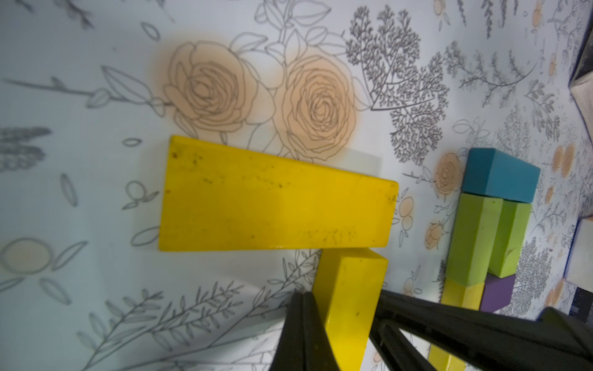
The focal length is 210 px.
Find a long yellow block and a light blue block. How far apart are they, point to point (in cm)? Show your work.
Long yellow block: pixel (462, 296), depth ≈ 14.7 cm
Light blue block: pixel (501, 176), depth ≈ 14.4 cm
Offset in the image plane ≈ 8.3 cm
Depth offset = 14.7 - 14.4 = 0.3 cm
Total distance = √(offset in the image plane² + depth offset²) = √(8.3² + 0.3²) = 8.3 cm
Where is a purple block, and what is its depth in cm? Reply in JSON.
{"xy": [497, 294], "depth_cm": 17.3}
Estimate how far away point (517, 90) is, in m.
0.17
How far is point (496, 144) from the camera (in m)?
0.16
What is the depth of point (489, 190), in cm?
13.8
